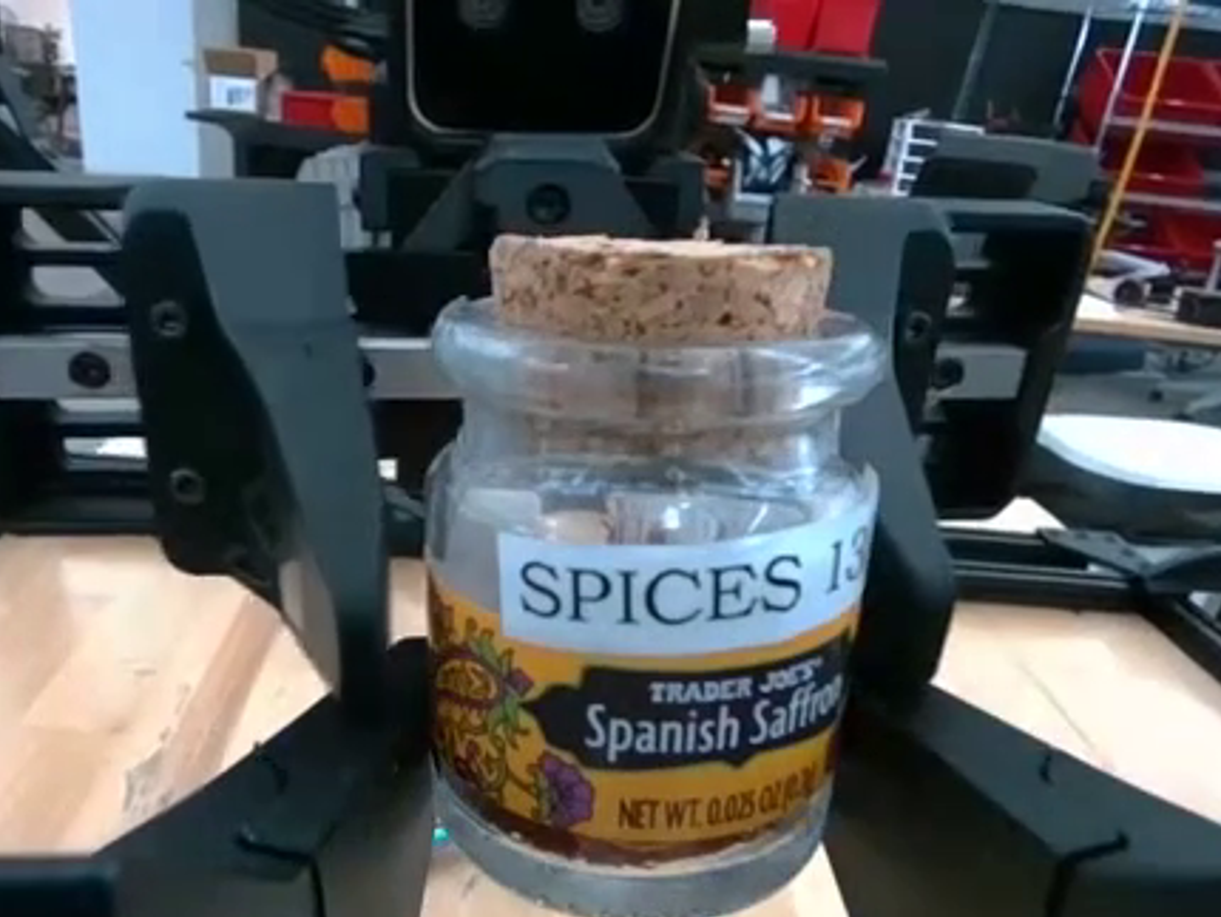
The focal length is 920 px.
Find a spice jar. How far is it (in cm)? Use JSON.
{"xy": [651, 506], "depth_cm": 7.3}
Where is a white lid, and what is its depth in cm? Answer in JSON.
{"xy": [1142, 452], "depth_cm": 167.9}
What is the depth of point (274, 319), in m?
0.121
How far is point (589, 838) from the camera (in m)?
0.081
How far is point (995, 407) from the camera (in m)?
0.166
